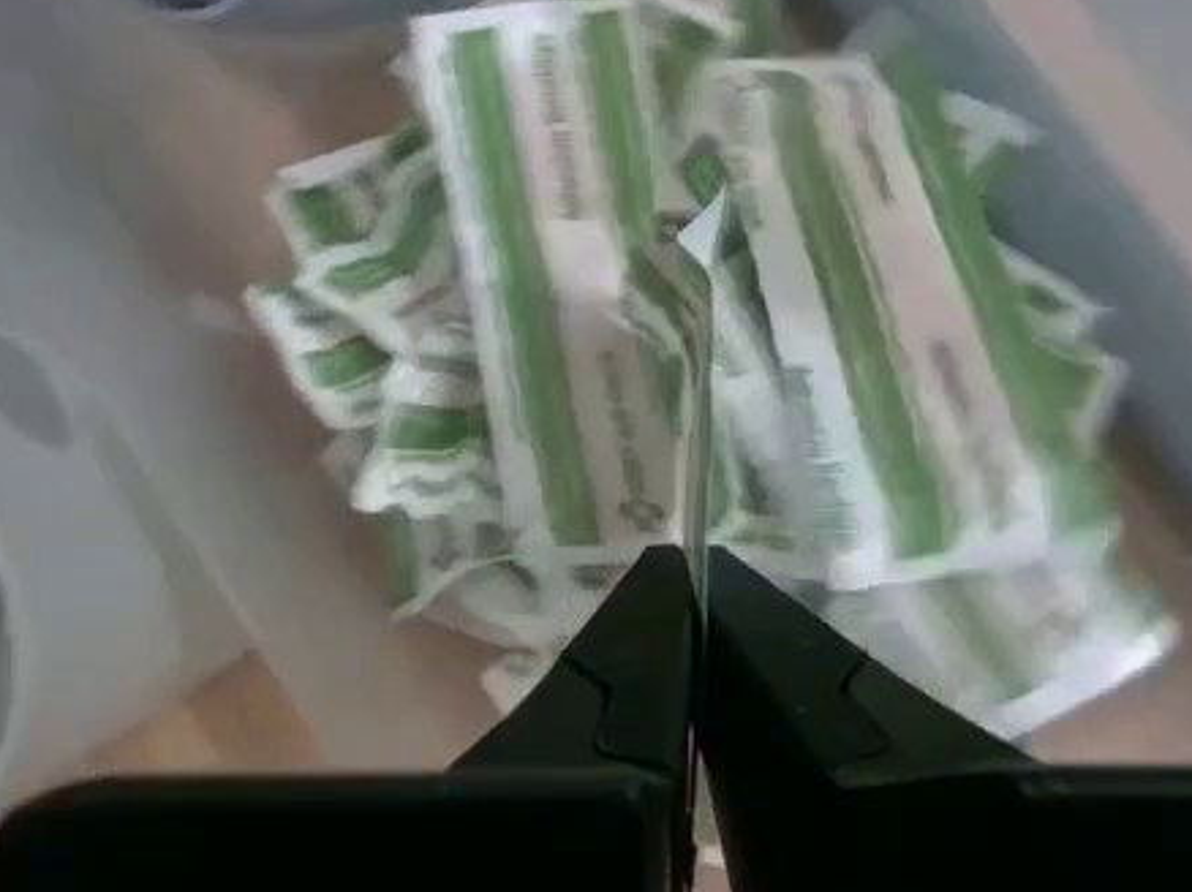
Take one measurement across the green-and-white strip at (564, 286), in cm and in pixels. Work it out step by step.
Real span ≈ 8.8 cm
Edge pixels: (521, 5), (607, 558)
Span in the image = √((607 - 521)² + (558 - 5)²) = 560 px
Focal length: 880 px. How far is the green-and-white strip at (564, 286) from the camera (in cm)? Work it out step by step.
Distance = focal length · real span / span in the image = 880 · 8.8 / 560 = 13.8 cm
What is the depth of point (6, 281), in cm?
12.0
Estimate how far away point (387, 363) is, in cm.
14.0
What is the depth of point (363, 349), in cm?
14.1
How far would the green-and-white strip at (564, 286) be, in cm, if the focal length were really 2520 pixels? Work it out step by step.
Distance = focal length · real span / span in the image = 2520 · 8.8 / 560 = 39.6 cm
